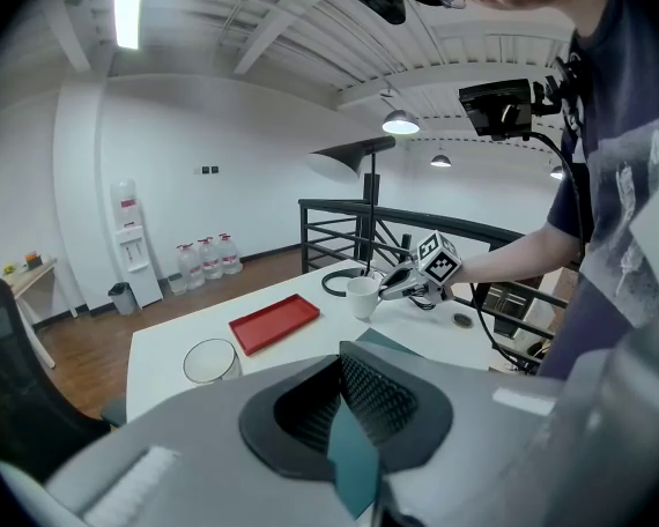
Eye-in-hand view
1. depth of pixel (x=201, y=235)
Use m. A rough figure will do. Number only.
2.0
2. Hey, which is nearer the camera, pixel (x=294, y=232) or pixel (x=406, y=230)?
pixel (x=294, y=232)
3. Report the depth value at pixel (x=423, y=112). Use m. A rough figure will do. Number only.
2.6
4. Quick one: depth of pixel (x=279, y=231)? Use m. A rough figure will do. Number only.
2.8
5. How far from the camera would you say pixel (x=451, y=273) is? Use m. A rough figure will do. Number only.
0.3
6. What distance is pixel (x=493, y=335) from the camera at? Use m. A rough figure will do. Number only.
0.3
